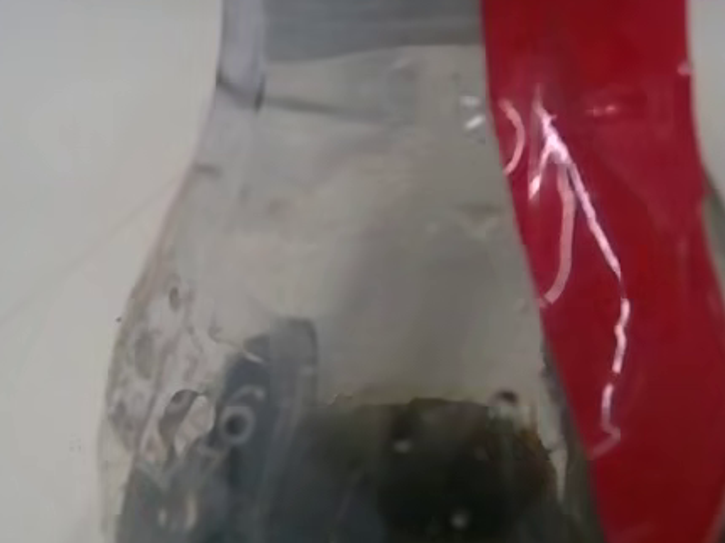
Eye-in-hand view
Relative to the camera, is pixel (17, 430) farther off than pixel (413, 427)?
yep

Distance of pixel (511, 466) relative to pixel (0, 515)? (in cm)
18

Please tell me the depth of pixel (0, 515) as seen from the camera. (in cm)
19

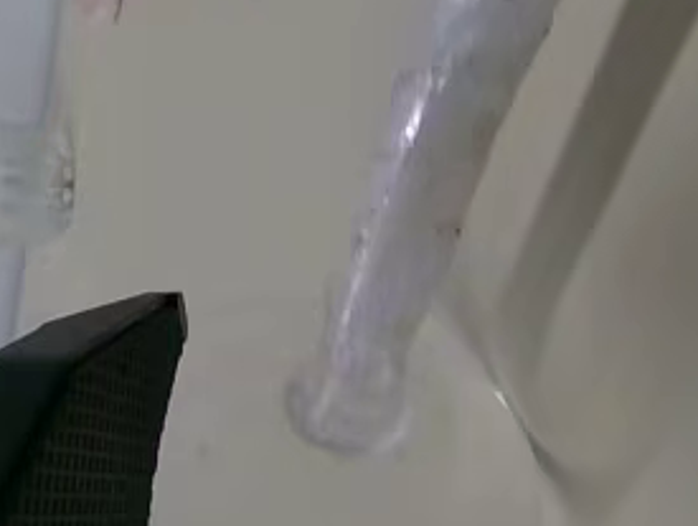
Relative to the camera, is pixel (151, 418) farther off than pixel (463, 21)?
nope

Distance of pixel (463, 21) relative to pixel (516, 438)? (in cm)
9

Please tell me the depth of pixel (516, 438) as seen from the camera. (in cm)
18

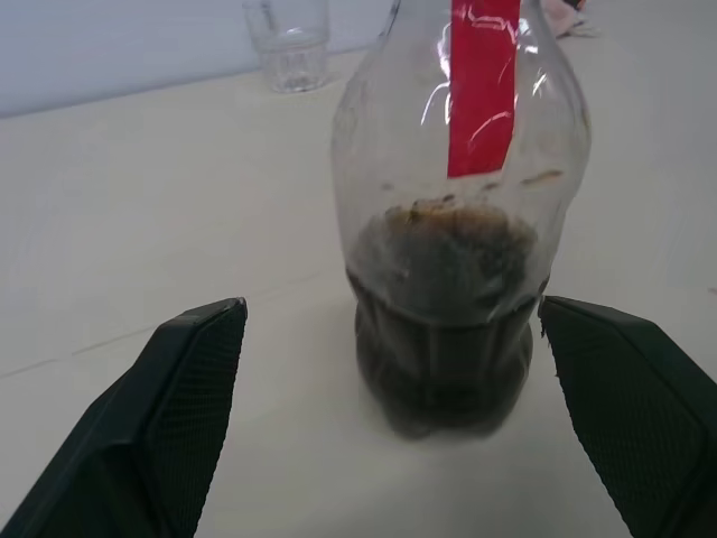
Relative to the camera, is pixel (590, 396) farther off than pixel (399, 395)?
nope

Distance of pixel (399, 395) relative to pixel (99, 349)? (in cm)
16

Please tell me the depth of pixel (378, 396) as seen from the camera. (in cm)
18

